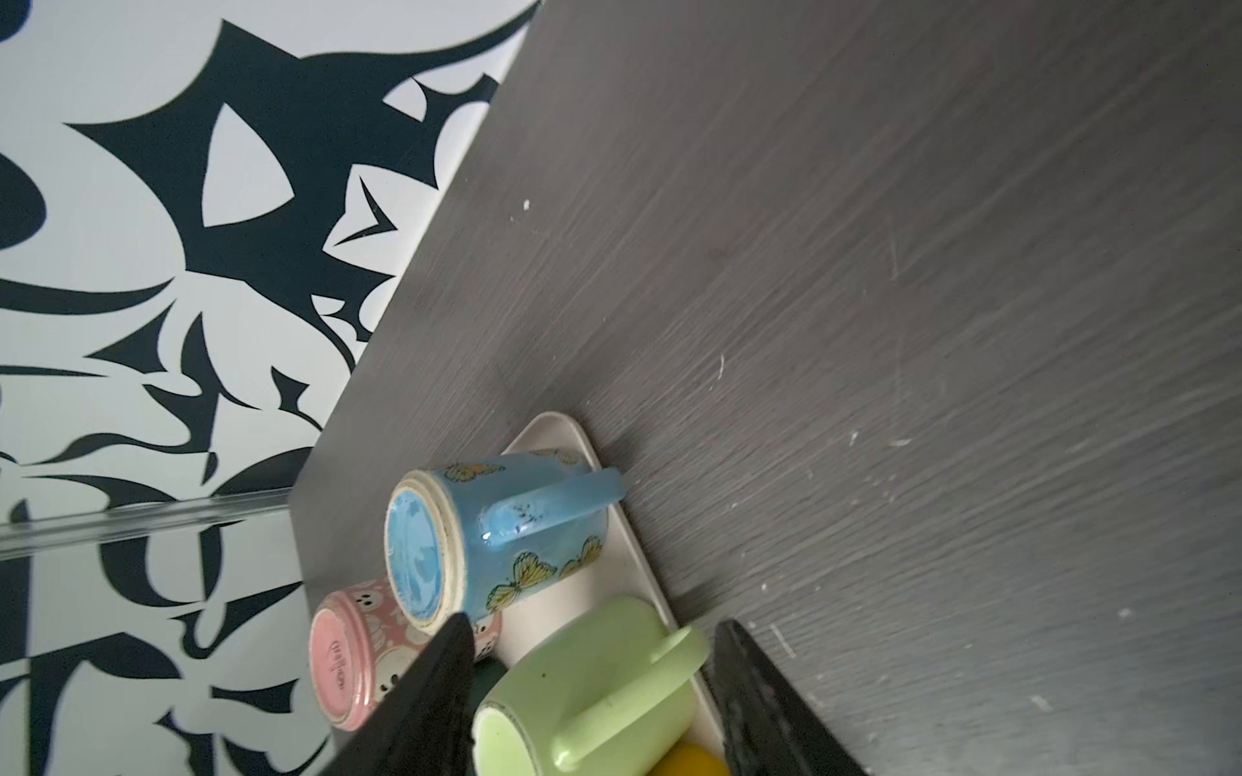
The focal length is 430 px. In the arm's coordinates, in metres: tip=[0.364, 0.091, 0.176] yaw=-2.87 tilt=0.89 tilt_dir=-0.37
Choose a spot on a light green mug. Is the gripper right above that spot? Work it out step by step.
Light green mug: at (592, 679)
Where the gripper would land: (822, 506)
Offset right in the image ≈ -0.084 m
Offset up in the image ≈ -0.079 m
Image right, in the arm's axes = (cos(yaw), sin(yaw)) = (cos(-2.87), sin(-2.87)) = (-0.963, -0.268)
Image up, in the arm's axes = (-sin(yaw), cos(yaw)) = (0.268, -0.963)
Move = offset right * image right + offset up * image up = -0.084 * (-0.963, -0.268) + (-0.079) * (0.268, -0.963) = (0.060, 0.099) m
Goal = tip + move = (0.364, 0.091) + (0.060, 0.099) = (0.424, 0.190) m
Length of the move = sqrt(0.060^2 + 0.099^2) = 0.116 m
Lined up (within 0.02 m)? 0.116 >= 0.02, so no
